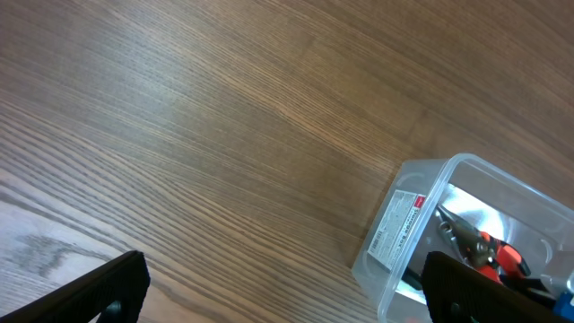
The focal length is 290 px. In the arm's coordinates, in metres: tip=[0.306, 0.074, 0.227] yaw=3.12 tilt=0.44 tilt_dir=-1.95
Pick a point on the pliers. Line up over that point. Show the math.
Pliers: pixel (482, 251)
Where the gripper would land: (251, 182)
Gap right in the picture ≈ 0.296 m
Gap up in the picture ≈ -0.091 m
Picture right, in the arm's axes = (cos(yaw), sin(yaw)) = (cos(3.12), sin(3.12)) = (-1.000, 0.022)
Picture up, in the arm's axes = (-sin(yaw), cos(yaw)) = (-0.022, -1.000)
Move = gap right × picture right + gap up × picture up = 0.296 × (-1.000, 0.022) + (-0.091) × (-0.022, -1.000) = (-0.294, 0.098) m
Target = tip + move = (0.306, 0.074) + (-0.294, 0.098) = (0.012, 0.172) m
Length of the move = √((-0.294)² + 0.098²) = 0.310 m
Lined up to begin with (within 0.02 m)? 0.310 ≥ 0.02, so no
